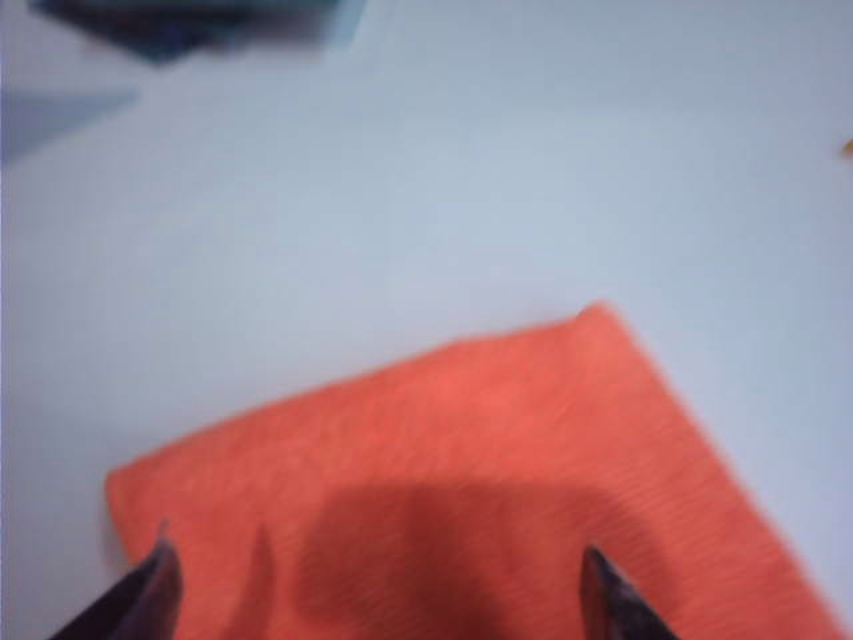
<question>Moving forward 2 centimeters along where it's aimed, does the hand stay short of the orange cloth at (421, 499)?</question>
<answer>Yes</answer>
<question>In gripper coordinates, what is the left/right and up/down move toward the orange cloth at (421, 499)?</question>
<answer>Right: 0.5 centimeters, down: 3.1 centimeters</answer>
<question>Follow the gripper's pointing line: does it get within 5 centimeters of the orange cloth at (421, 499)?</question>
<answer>Yes</answer>
